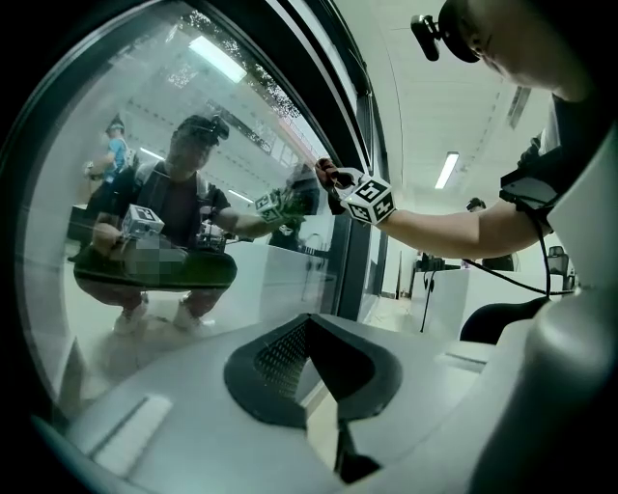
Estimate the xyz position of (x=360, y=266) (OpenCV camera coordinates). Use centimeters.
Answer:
(23.9, 10.9, 67.0)

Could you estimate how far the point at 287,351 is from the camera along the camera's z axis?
7.7 cm

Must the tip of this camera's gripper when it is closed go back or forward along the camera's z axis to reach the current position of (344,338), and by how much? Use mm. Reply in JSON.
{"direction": "back", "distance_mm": 38}

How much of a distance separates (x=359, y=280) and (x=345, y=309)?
15.4 cm

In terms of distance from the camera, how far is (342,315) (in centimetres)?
64.1

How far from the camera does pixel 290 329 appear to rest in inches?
3.29

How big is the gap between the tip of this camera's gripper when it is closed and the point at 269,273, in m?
0.288

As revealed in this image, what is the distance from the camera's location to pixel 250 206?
314 millimetres

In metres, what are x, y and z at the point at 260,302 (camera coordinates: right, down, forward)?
(-0.129, 0.151, 0.349)

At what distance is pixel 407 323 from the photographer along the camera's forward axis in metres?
1.231

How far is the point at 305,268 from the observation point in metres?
0.498

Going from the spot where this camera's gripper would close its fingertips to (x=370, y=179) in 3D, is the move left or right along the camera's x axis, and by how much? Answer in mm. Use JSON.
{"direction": "right", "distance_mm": 121}

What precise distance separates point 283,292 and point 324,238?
27.5 centimetres

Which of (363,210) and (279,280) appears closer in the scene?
(363,210)

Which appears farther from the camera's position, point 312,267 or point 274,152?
point 312,267

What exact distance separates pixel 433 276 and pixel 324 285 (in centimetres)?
90.2

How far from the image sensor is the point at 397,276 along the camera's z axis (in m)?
2.585

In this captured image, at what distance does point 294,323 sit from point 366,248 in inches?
25.50

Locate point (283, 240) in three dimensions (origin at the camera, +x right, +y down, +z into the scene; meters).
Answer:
(-0.076, -0.009, 0.405)

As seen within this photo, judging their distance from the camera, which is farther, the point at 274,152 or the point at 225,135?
the point at 274,152

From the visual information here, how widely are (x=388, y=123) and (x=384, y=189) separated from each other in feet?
7.961

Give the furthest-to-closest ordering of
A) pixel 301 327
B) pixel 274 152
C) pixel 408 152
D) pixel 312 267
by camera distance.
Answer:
pixel 408 152, pixel 312 267, pixel 274 152, pixel 301 327

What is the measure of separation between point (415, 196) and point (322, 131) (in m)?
3.490

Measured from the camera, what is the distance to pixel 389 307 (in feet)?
6.184

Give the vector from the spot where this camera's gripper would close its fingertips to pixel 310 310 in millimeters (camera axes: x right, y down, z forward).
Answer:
(-8, 203, 425)

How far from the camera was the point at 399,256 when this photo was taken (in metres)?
2.634

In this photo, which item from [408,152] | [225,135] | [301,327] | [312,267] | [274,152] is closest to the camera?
[301,327]
